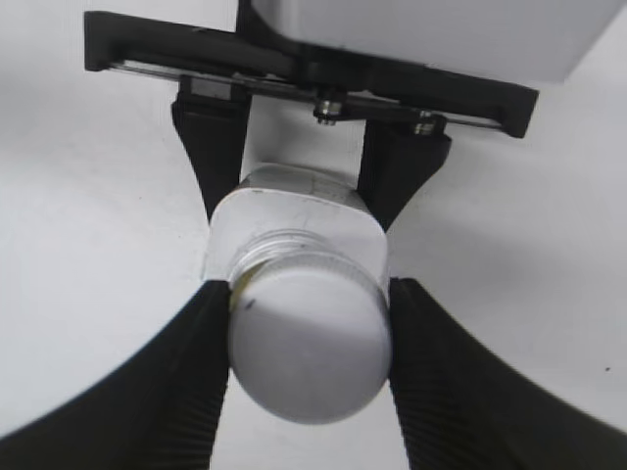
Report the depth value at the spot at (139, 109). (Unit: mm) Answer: Roughly 235 millimeters from the viewpoint.
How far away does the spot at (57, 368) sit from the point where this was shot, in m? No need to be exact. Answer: Estimated at 0.25 meters.
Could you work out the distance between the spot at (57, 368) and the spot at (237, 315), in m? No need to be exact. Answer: Close to 0.19 meters.
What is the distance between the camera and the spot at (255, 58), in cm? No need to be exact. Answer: Its depth is about 15 centimeters.
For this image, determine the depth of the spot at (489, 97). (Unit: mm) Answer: It's roughly 178 millimeters from the lens.
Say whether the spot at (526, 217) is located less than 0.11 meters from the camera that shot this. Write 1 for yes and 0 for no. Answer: 0
